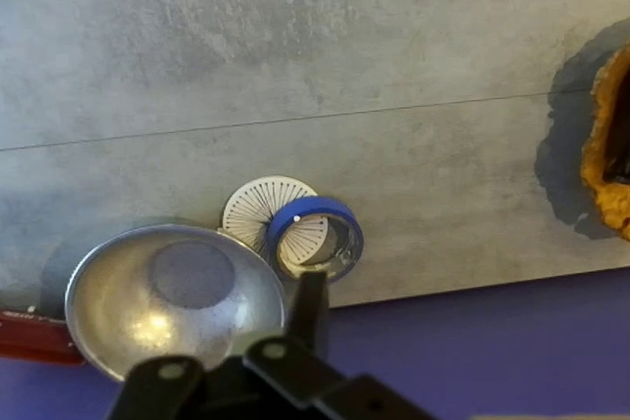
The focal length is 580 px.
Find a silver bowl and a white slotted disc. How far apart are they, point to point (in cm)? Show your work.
Silver bowl: at (172, 289), depth ≈ 59.9 cm
White slotted disc: at (263, 195), depth ≈ 56.7 cm
Offset across the image ≈ 13.9 cm
Depth offset = 59.9 − 56.7 = 3.2 cm
Total distance = √(offset across the image² + depth offset²) = √(13.9² + 3.2²) = 14.3 cm
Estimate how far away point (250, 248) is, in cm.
56.3
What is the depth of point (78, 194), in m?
0.546
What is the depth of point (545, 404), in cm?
53.6
